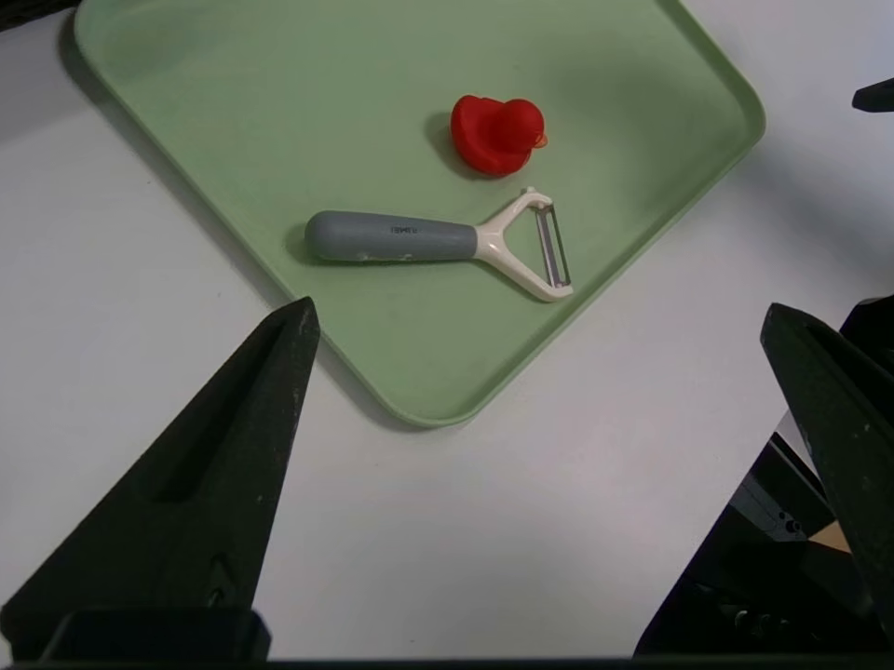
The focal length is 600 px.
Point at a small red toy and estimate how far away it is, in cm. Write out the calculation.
Pixel: (499, 136)
Endpoints: (450, 133), (547, 140)
Span in pixels = √((547 - 450)² + (140 - 133)²) = 97 px
Actual span ≈ 5.3 cm
Depth = focal length × actual span / span in pixels = 600 × 5.3 / 97 = 32.8 cm
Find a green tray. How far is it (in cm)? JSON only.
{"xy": [292, 94], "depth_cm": 31.4}
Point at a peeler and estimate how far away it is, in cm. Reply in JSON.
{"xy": [350, 235], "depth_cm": 27.9}
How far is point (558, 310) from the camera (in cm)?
33.6
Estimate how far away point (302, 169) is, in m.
0.303
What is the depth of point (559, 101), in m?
0.386
